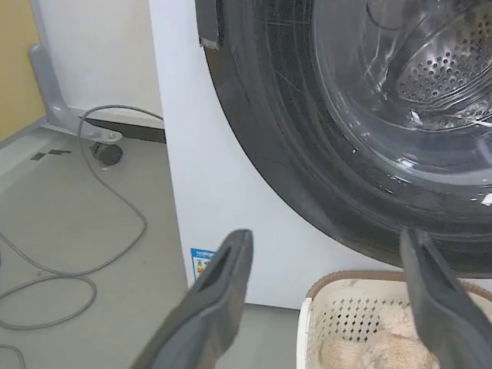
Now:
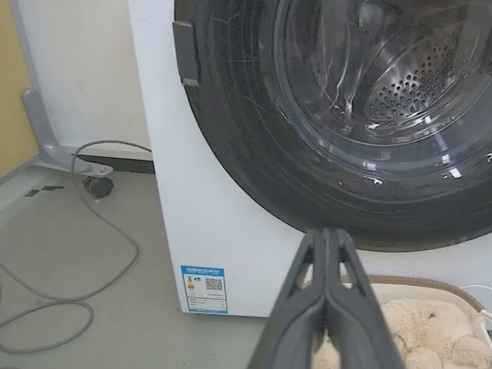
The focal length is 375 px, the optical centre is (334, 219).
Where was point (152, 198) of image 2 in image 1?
[162, 170]
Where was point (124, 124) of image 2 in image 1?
[136, 88]
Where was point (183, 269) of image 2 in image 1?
[193, 252]
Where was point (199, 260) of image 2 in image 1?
[209, 243]
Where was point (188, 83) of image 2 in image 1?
[206, 45]
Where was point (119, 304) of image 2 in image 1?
[123, 282]
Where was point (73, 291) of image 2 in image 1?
[76, 265]
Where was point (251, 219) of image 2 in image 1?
[268, 204]
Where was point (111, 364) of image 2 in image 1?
[112, 347]
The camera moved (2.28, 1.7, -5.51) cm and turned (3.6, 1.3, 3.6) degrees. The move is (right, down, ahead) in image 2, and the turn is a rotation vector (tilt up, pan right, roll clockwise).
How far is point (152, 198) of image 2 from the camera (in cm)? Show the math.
In image 1: (162, 170)
Lens distortion: small
Corrected for the turn = (162, 170) rotated by (-3.6, -1.3, -3.6) degrees = (151, 205)
Shift in y = 205 - 198 = 7 px, too small to triangulate
Estimated depth ≈ 100.1 cm
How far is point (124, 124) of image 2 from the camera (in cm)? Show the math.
In image 1: (136, 88)
Lens distortion: small
Corrected for the turn = (136, 88) rotated by (-3.6, -1.3, -3.6) degrees = (122, 125)
Shift in x = 122 - 124 = -2 px, too small to triangulate
Estimated depth ≈ 102.5 cm
